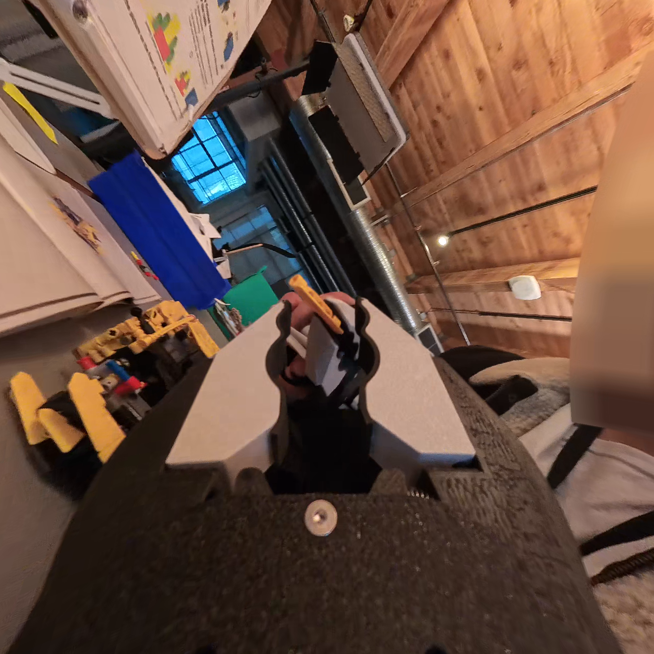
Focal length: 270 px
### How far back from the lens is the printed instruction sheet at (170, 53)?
32.1 centimetres

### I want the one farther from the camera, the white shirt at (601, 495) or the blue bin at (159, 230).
the blue bin

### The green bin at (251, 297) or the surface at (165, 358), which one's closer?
the surface at (165, 358)

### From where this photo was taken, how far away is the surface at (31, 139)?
35.7 centimetres

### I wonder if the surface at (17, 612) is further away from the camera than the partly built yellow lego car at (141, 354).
no

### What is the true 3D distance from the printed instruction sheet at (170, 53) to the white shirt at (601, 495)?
63.3 centimetres

